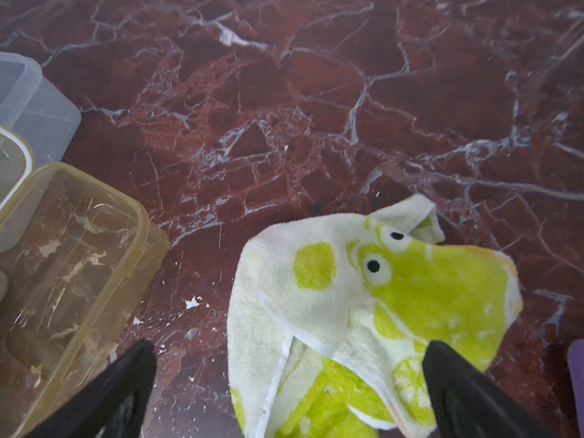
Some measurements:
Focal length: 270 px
Query: How far to go forward till I'm level with the green-and-white rag at (x=348, y=290)?
Result: 3.1 inches
Query: The green-and-white rag at (x=348, y=290) on the left side of the tool?
Result: No
